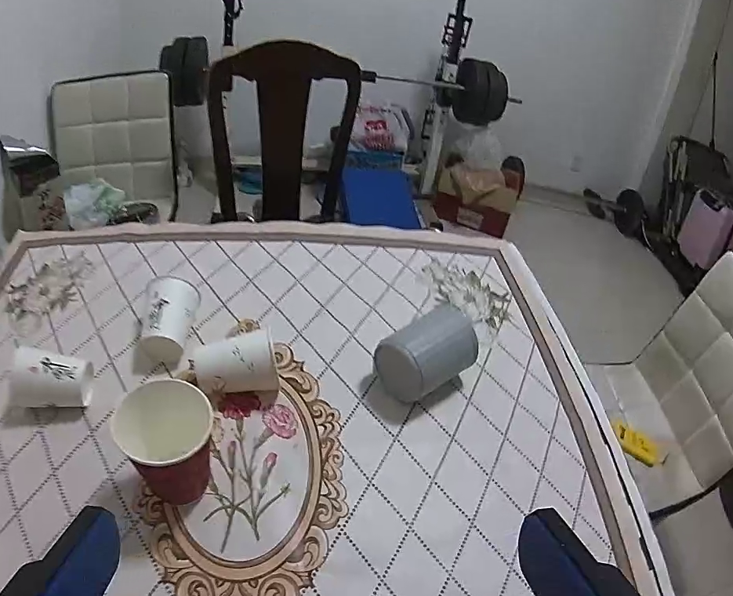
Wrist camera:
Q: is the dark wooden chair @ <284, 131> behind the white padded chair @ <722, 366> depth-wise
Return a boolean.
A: true
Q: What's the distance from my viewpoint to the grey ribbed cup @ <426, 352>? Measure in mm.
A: 514 mm
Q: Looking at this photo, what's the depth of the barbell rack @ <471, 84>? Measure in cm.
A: 195.5 cm
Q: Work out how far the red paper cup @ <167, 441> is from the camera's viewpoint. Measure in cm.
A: 35.8 cm
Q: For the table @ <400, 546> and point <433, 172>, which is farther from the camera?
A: point <433, 172>
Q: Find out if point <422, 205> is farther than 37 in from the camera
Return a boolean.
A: true
